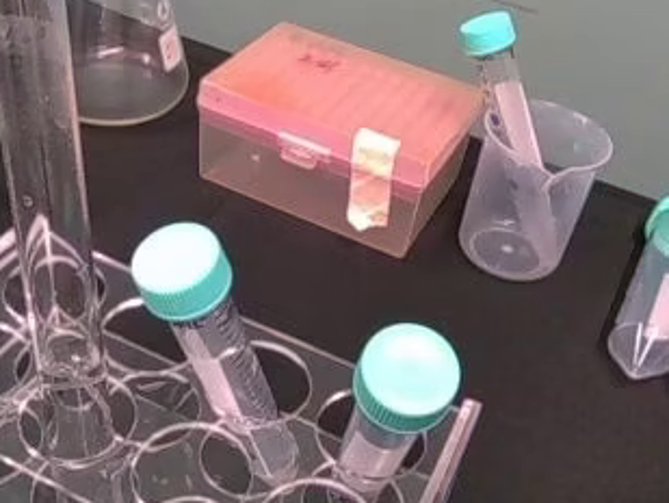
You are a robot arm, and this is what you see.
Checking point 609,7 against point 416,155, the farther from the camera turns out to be point 609,7.
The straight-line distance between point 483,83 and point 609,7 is 14 inches.
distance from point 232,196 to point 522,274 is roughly 6 inches
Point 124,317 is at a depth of 14 inches.
